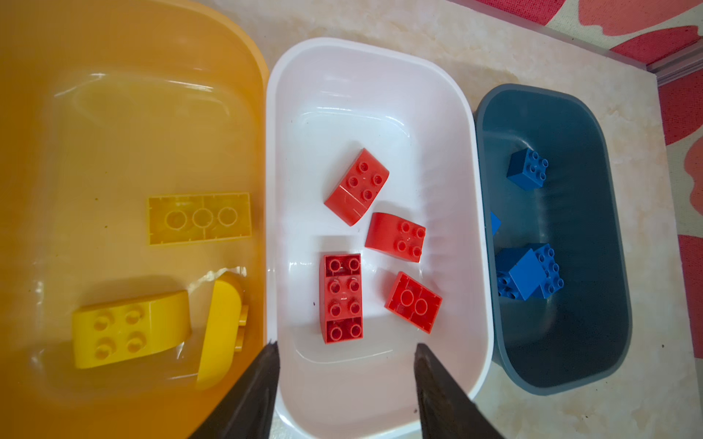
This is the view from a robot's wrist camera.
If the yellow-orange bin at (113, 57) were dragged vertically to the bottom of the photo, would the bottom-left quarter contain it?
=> yes
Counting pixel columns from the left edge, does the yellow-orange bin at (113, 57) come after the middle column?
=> no
